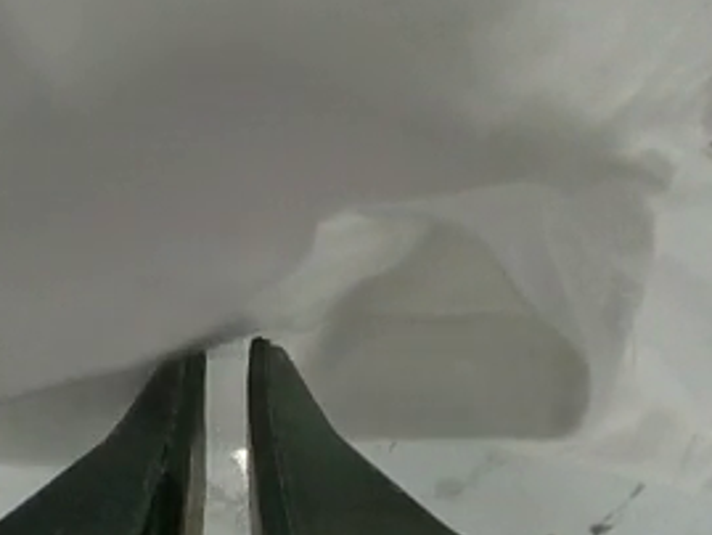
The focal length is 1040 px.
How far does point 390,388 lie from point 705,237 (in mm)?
66

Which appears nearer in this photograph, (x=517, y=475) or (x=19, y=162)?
(x=19, y=162)

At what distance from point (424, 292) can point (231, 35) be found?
0.063 meters

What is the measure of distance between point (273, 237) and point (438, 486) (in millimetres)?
95

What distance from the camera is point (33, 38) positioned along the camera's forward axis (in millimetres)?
140

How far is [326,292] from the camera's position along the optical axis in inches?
7.16

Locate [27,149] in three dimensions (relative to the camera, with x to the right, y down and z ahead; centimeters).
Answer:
(-4.9, -1.8, 15.2)

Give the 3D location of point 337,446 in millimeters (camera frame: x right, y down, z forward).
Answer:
(-2, 18, 107)

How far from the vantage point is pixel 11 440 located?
0.616 ft

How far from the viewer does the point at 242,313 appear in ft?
0.580

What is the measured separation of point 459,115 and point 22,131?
0.068m

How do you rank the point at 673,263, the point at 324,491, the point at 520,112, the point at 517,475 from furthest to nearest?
the point at 517,475
the point at 673,263
the point at 520,112
the point at 324,491

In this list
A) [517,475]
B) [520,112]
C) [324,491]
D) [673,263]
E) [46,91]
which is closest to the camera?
[324,491]

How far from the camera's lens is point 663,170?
188mm

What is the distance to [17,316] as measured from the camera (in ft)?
0.549

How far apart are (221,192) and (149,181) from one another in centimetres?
1.2

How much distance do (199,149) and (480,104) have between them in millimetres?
45

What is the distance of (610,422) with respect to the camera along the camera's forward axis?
0.780ft

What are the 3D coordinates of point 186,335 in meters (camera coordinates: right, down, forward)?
(-0.029, 0.011, 0.175)

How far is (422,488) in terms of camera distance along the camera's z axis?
0.786 ft

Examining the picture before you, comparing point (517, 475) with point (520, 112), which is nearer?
point (520, 112)

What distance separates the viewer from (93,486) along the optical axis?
0.093 m

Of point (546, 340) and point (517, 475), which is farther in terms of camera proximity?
point (517, 475)
